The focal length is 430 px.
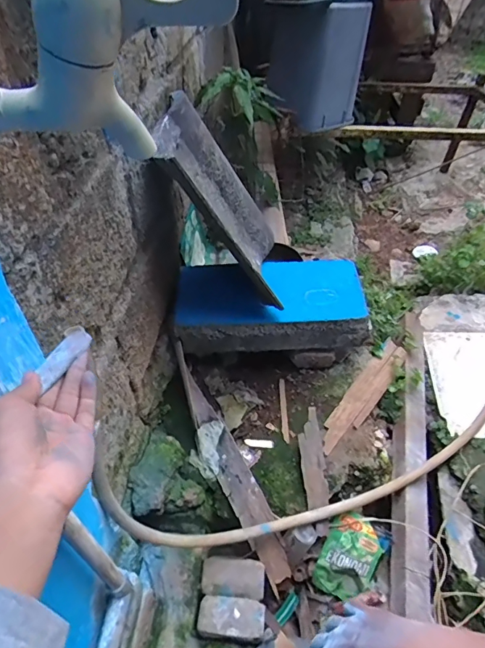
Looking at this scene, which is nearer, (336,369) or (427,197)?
(336,369)

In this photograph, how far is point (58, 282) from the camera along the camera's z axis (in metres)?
0.462

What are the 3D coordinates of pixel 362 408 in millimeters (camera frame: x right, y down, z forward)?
(241, 171, 872)

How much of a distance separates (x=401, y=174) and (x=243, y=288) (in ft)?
3.789

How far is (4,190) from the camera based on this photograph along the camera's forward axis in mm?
358

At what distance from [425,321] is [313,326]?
377 mm

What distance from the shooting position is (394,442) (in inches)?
34.56

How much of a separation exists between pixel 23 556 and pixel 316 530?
62.6 cm

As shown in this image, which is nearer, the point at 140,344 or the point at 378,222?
the point at 140,344

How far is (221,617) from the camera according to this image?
2.151 ft

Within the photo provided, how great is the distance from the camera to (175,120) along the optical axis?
750 mm

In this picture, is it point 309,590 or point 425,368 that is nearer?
point 309,590

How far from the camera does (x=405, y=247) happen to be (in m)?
1.352

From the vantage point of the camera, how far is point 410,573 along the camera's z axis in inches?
28.22

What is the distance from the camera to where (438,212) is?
149.7 centimetres

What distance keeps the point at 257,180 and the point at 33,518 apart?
1.033 metres

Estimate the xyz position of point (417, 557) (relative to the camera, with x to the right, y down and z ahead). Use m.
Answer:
(0.300, 0.399, 0.733)

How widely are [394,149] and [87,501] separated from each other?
1690 millimetres

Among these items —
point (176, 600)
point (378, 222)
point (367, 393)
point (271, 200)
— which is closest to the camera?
point (176, 600)

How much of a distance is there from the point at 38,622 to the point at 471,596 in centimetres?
70.0

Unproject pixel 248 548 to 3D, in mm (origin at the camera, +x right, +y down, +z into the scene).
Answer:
(10, 393, 748)

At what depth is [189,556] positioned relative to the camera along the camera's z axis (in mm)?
750

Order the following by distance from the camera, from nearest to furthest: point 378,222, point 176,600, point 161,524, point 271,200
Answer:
1. point 176,600
2. point 161,524
3. point 271,200
4. point 378,222
